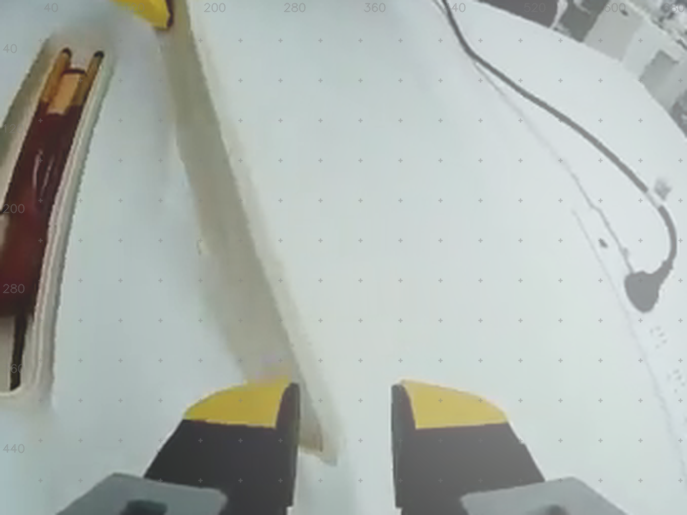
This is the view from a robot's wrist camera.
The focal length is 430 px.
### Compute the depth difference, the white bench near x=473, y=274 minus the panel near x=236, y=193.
104mm

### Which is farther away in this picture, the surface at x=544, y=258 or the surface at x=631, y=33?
The surface at x=631, y=33

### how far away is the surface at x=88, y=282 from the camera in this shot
172mm

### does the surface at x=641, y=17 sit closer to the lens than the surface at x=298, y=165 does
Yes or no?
No

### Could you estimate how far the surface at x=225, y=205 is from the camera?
159mm

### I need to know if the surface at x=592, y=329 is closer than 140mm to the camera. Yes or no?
No

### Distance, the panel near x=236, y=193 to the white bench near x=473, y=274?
160mm

